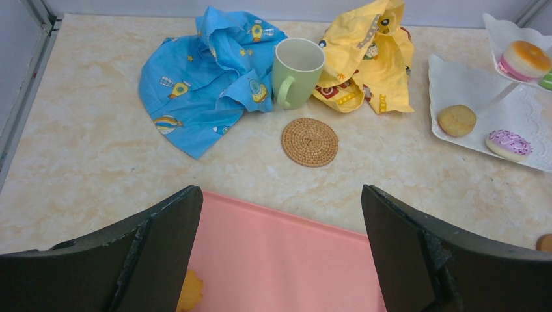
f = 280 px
1. Tell me which way, left or right, the TCP should go for the blue cloth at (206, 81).
Left.
2. What's the camera's distance to the blue cloth?
499mm.
3. How much do the fingers need to go left or right to get in line with the pink tray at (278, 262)?
Left by 2mm.
4. How far forward of the tool tip is the pink tray, along the tool axis?
50mm.
